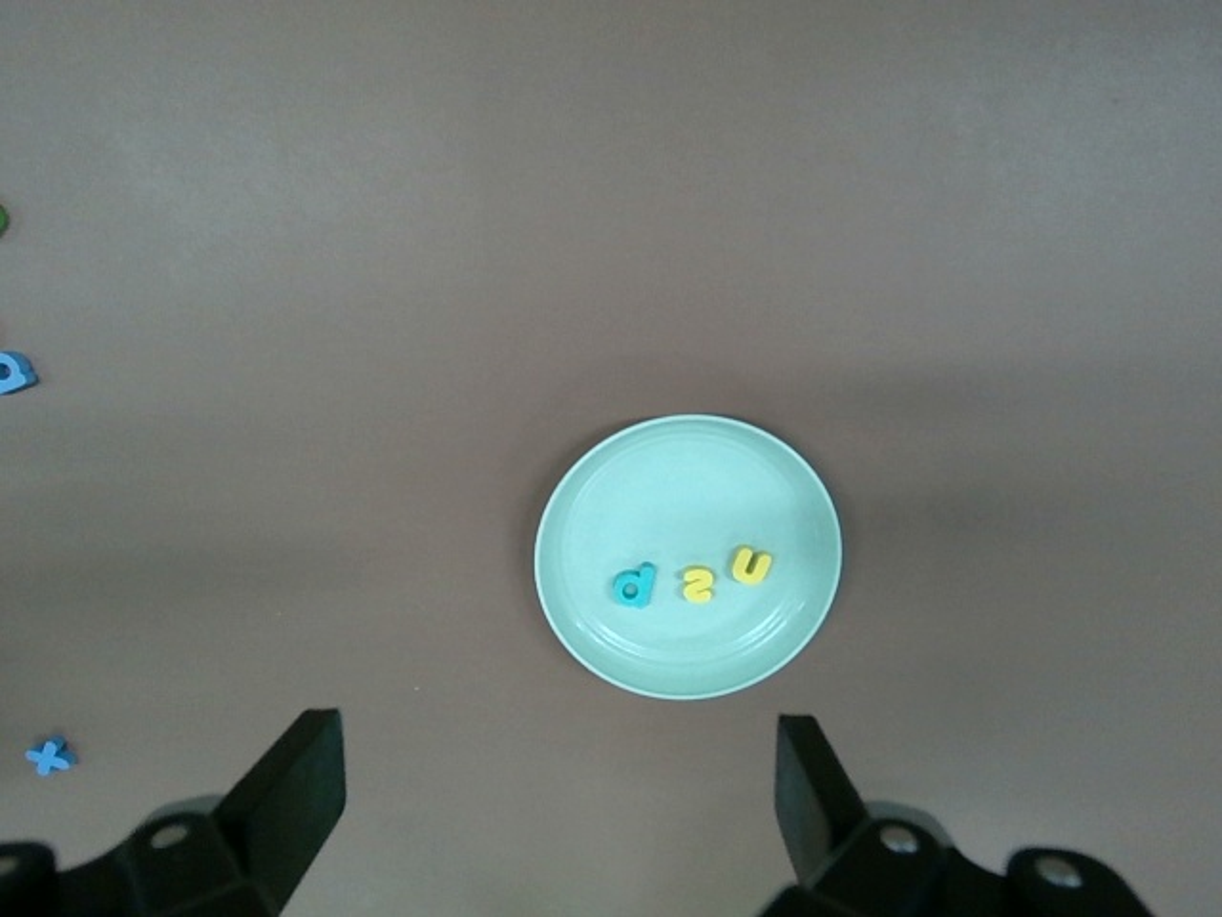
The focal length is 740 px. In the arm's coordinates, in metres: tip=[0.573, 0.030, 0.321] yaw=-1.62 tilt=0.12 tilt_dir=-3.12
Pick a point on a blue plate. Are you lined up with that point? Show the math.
Blue plate: pixel (652, 516)
Going straight down, the gripper lands at: (588, 434)
Offset right in the image ≈ 0.040 m
Offset up in the image ≈ -0.055 m
Image right, in the arm's axes = (cos(yaw), sin(yaw)) = (cos(-1.62), sin(-1.62)) = (-0.049, -0.999)
Image up, in the arm's axes = (-sin(yaw), cos(yaw)) = (0.999, -0.049)
Move = offset right × image right + offset up × image up = 0.040 × (-0.049, -0.999) + (-0.055) × (0.999, -0.049) = (-0.057, -0.037) m
Goal = tip + move = (0.573, 0.030) + (-0.057, -0.037) = (0.516, -0.007) m
Distance to move = √((-0.057)² + (-0.037)²) = 0.068 m
Lined up (within 0.02 m)? 0.068 ≥ 0.02, so no
